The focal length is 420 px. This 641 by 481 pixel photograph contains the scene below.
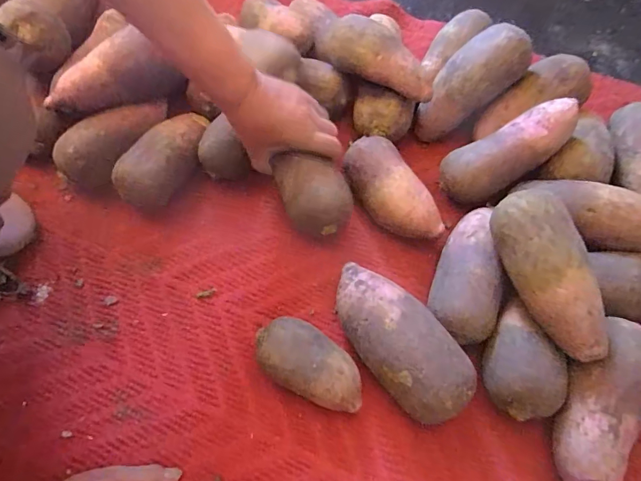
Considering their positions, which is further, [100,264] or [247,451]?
[100,264]

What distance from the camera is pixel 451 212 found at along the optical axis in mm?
524

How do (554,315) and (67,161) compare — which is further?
(67,161)

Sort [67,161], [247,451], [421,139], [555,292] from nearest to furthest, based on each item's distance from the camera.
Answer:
[555,292] → [247,451] → [67,161] → [421,139]

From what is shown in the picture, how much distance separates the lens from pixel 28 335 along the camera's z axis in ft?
1.467

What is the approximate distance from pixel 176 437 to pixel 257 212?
10.12 inches

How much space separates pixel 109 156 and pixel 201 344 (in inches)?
9.77

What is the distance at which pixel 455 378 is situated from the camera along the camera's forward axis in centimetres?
36.7

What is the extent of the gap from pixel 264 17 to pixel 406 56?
0.649 ft

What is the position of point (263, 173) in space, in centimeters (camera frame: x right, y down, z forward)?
(-7.0, -8.3, 51.3)

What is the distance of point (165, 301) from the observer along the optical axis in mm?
469

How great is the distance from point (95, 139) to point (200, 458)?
0.367m

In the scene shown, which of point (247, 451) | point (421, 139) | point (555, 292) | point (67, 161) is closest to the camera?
point (555, 292)

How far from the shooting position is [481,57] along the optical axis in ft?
1.599

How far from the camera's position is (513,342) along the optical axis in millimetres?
395

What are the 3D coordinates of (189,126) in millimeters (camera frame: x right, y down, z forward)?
(-160, -139, 509)

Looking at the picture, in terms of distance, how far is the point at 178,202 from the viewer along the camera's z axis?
20.08 inches

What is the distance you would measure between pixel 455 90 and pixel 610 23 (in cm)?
38.6

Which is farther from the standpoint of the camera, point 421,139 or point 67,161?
point 421,139

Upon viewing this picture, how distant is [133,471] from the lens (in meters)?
0.380

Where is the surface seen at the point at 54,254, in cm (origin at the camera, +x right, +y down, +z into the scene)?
(-31.5, 1.6, 49.3)

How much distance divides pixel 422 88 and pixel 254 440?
424mm

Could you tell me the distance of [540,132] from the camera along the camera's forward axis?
18.02 inches
